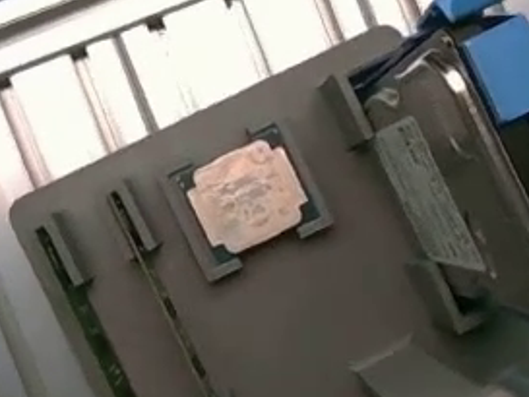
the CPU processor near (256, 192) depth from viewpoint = 35.0 cm.
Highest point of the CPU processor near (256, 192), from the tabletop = 2.3 cm.
